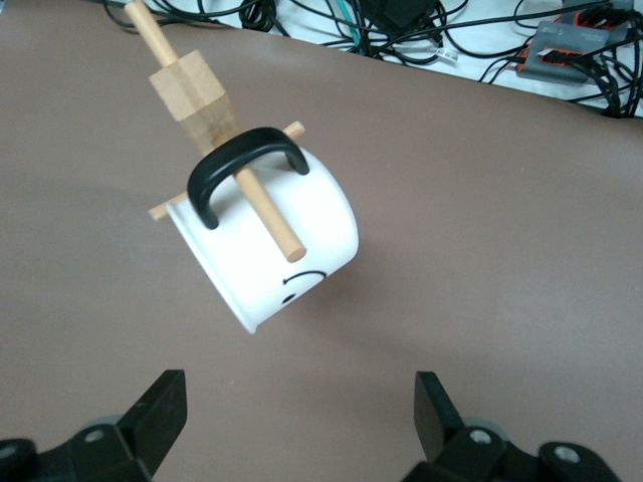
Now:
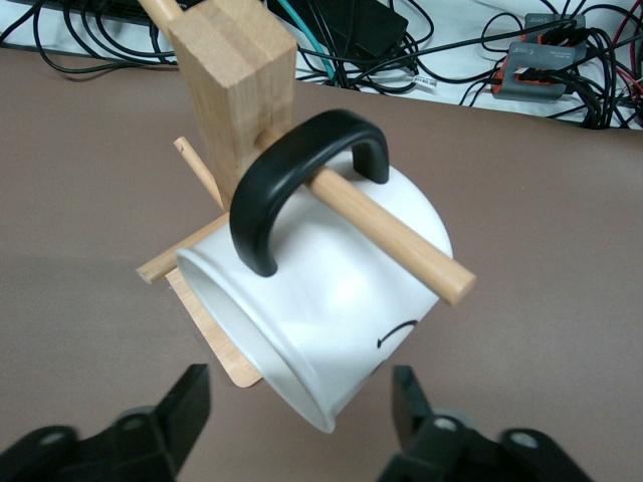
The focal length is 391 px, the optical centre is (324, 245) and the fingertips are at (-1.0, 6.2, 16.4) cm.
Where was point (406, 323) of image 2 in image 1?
[310, 272]
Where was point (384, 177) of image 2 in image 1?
[305, 170]
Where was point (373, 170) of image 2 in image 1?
[295, 165]
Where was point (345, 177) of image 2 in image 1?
[270, 170]
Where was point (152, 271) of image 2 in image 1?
[155, 213]
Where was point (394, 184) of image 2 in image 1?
[313, 175]
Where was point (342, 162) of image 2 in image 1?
[277, 157]
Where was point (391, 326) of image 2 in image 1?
[294, 272]
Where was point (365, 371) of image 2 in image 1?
[274, 297]
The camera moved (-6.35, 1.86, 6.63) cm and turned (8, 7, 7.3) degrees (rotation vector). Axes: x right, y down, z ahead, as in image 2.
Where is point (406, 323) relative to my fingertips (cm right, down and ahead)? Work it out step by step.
Match in image 1: (310, 272)
Lens distortion: small
With the camera's turn undone = (310, 272) rotated by (-8, -7, -7.3) degrees = (268, 333)
Shift in x = 268 − 406 = -138 px
Pixels from centre = 268 − 324 = -56 px
Depth = (focal length × move right − pixels from centre × move ahead) ÷ shift = (391 × (-6.35) − (-56) × 6.63) ÷ (-138) = (-2482.85 − (-371.28)) ÷ (-138) = -2111.57 ÷ (-138) = 15.3 cm
Right of the camera = (x − centre x) × depth ÷ focal length = (406 − 324) × 15.3 ÷ 391 = 3.2 cm
Down from the camera = (y − centre y) × depth ÷ focal length = (323 − 245) × 15.3 ÷ 391 = 3.1 cm
Offset = (right, down, depth) − fingertips = (3.2, 3.1, 15.3) − (-1.0, 6.2, 16.4) = (4.2, -3.1, -1.1) cm
Is that point where the fingertips would close? no
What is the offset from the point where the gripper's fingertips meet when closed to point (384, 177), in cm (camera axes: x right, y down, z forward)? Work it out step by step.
Match in image 1: (305, 170)
Lens distortion: small
With the camera's turn undone = (305, 170) rotated by (-8, -7, -7.3) degrees = (251, 231)
Shift in x = 251 − 384 = -133 px
Pixels from centre = 251 − 324 = -73 px
Depth = (focal length × move right − pixels from centre × move ahead) ÷ shift = (391 × (-6.35) − (-73) × 6.63) ÷ (-133) = (-2482.85 − (-483.99)) ÷ (-133) = -1998.86 ÷ (-133) = 15.0 cm
Right of the camera = (x − centre x) × depth ÷ focal length = (384 − 324) × 15.0 ÷ 391 = 2.3 cm
Down from the camera = (y − centre y) × depth ÷ focal length = (177 − 245) × 15.0 ÷ 391 = -2.6 cm
Offset = (right, down, depth) − fingertips = (2.3, -2.6, 15.0) − (-1.0, 6.2, 16.4) = (3.3, -8.8, -1.4) cm
Is that point where the fingertips would close? no
